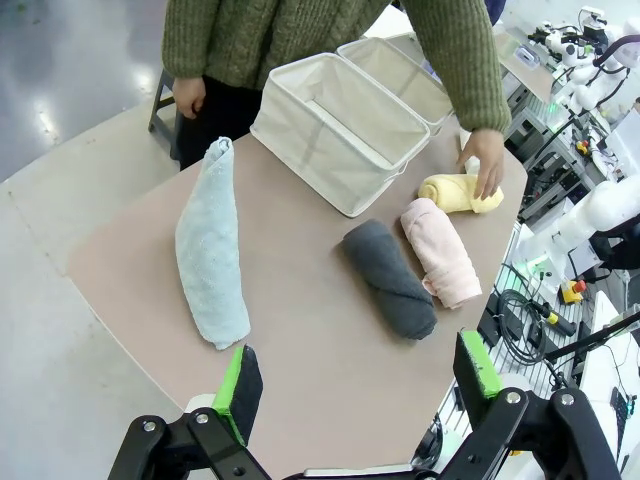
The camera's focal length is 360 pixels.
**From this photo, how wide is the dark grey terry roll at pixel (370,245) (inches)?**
3.0 in

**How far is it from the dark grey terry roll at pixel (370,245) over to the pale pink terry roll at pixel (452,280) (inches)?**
6.8 in

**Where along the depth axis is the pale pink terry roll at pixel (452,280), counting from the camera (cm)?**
61.2 cm

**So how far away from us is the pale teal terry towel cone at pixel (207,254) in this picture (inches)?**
16.5 in

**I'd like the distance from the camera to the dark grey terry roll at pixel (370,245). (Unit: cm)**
56.9 cm

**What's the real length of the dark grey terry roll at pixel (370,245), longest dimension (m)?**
0.205 m

